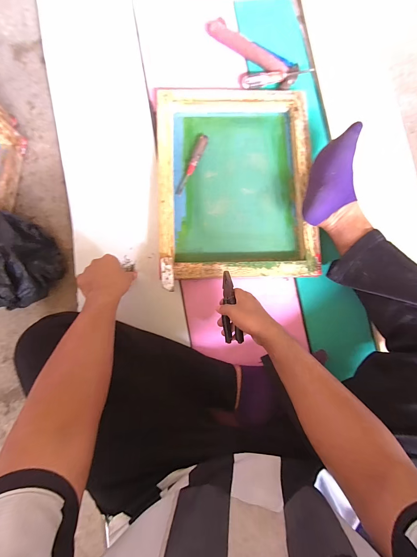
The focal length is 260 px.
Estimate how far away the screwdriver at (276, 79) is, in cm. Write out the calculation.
Edge pixels: (239, 76), (313, 72)
Physical size across the line of sight ~ 19.2 cm
Size in pixels = sqrt((313 - 239)**2 + (76 - 72)**2) = 74 px
Depth = focal length * physical size / size in pixels = 260 * 19.2 / 74 = 67.5 cm
